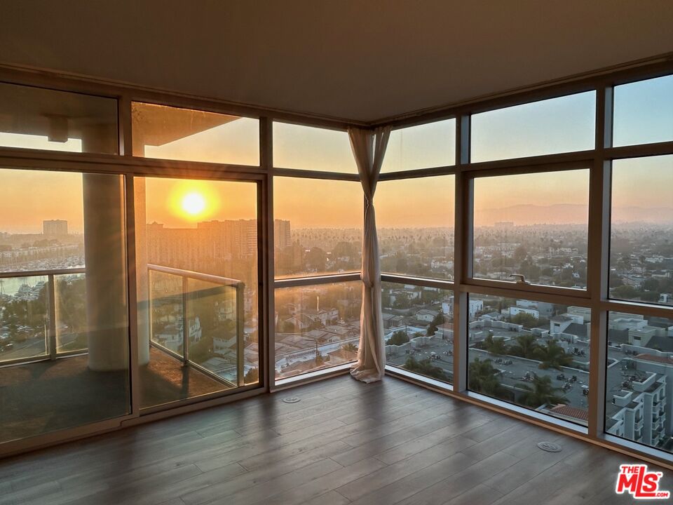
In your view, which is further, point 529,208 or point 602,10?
point 529,208

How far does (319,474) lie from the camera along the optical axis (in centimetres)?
307

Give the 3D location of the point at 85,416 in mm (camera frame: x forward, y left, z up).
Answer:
(3678, 1937, -1267)

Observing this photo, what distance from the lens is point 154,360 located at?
401 cm

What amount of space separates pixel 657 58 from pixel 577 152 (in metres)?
0.75

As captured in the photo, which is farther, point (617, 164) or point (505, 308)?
point (505, 308)

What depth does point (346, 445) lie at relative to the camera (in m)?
3.47

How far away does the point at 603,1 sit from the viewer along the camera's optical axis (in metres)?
2.26

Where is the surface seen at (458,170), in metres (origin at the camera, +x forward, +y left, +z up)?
(4.37, -1.11, 0.75)

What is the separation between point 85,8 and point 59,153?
1.43 meters

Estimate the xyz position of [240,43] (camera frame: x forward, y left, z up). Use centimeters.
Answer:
(279, 56, 122)

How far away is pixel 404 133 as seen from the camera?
16.2 ft

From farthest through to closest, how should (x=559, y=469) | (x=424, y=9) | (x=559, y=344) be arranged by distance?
(x=559, y=344) → (x=559, y=469) → (x=424, y=9)

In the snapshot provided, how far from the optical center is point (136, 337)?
3.88 m

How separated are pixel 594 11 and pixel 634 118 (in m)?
1.25

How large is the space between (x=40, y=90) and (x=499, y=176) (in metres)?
3.62

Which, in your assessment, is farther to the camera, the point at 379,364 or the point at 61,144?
the point at 379,364

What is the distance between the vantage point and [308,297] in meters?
4.90

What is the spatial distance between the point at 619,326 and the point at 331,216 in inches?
110

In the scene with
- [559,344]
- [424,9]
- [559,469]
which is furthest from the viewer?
[559,344]

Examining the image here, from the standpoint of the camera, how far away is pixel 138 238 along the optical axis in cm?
384

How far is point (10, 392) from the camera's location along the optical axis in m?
3.38

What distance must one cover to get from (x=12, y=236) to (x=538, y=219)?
154 inches
